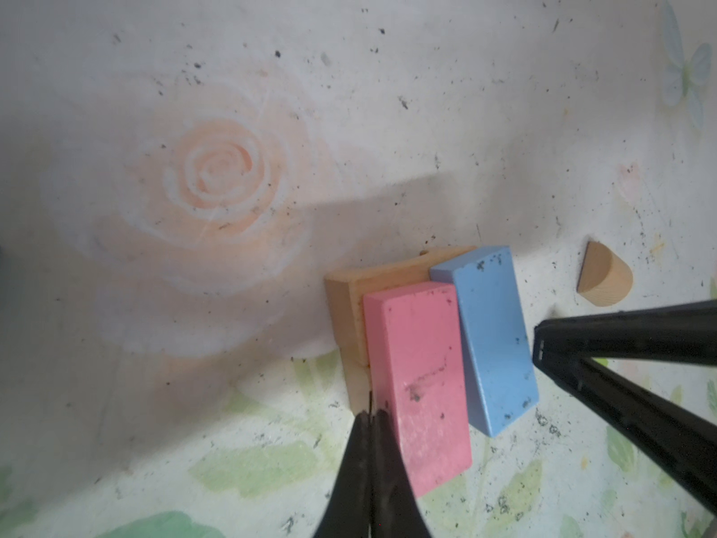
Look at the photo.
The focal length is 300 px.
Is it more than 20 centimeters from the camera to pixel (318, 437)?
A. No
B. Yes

A

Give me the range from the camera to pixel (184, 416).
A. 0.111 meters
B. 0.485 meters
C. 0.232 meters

A

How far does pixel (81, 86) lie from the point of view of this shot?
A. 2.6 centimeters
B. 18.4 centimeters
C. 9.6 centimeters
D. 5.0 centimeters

C

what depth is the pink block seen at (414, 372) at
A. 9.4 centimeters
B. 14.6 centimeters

A

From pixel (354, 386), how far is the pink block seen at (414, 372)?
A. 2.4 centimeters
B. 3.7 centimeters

B

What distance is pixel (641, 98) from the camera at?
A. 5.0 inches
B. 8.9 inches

B

